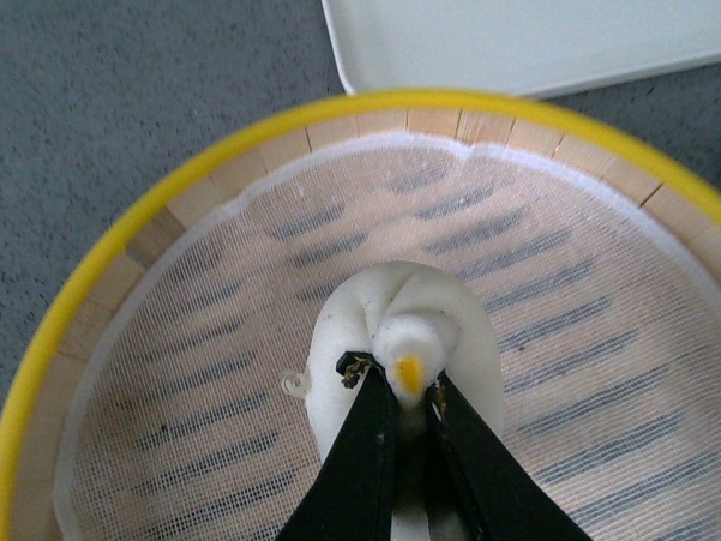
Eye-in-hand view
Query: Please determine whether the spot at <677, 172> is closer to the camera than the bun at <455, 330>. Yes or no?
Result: no
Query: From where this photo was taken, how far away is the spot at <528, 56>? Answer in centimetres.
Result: 24.1 cm
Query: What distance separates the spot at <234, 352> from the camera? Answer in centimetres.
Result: 16.4 cm
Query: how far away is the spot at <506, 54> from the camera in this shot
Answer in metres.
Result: 0.243 m
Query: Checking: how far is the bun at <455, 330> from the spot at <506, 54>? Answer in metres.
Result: 0.200 m
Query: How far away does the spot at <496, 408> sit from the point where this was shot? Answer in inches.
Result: 3.9 in
